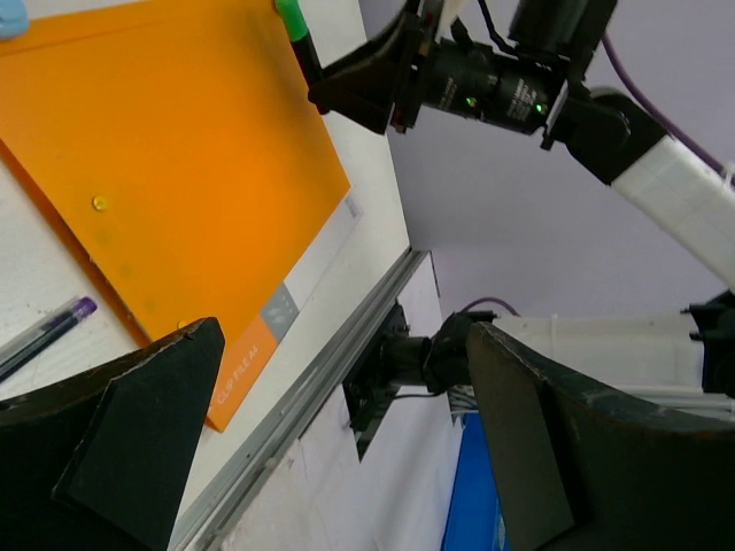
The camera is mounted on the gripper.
To drag the pen at (62, 320) toward the middle of the image, which side of it do you hold, left or right? right
Suppose a laser rangefinder on the camera measures both. Which reflection returns later, the pen at (62, 320) or the green end cap at (296, 23)? the green end cap
If you subtract the horizontal image position of the green end cap at (296, 23) from that of the pen at (62, 320), measured from the left edge, is the result positive? no
If this picture were rotated 90 degrees clockwise, which of the pen at (62, 320) or the green end cap at (296, 23) would be further left? the pen
